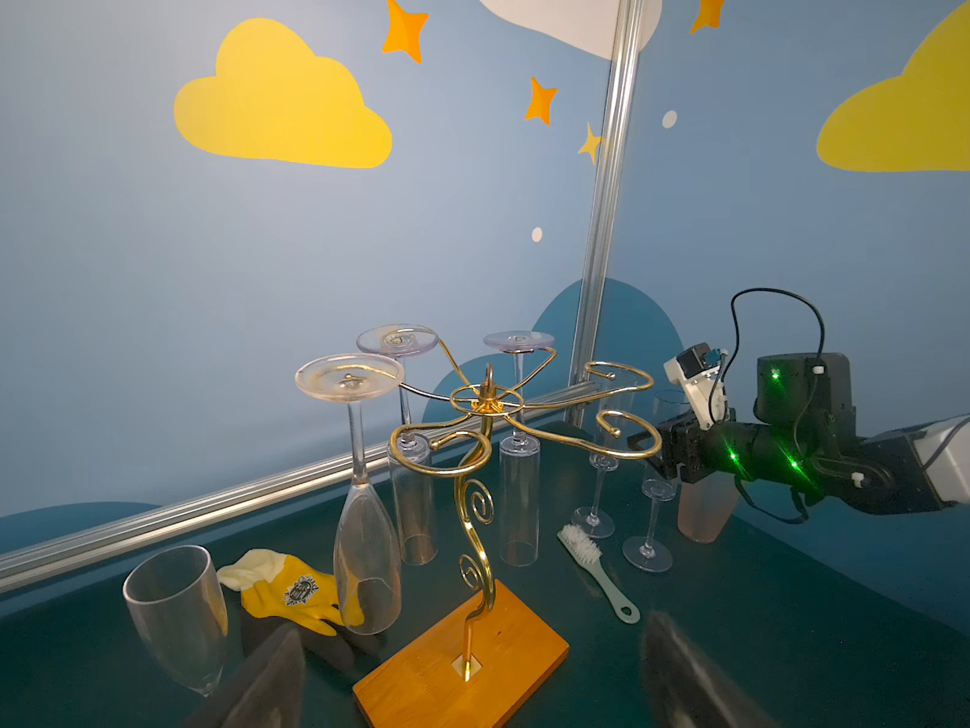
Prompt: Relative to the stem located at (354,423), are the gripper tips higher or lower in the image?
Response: The gripper tips are lower in the image.

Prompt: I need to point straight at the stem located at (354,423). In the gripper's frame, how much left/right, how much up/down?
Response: The gripper should go 7.7 centimeters to the left and 5.1 centimeters down.

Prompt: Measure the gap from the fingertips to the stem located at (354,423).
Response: Distance is 21.1 centimeters.

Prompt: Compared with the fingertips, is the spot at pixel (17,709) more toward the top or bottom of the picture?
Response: The spot at pixel (17,709) is closer to the bottom edge than the fingertips.

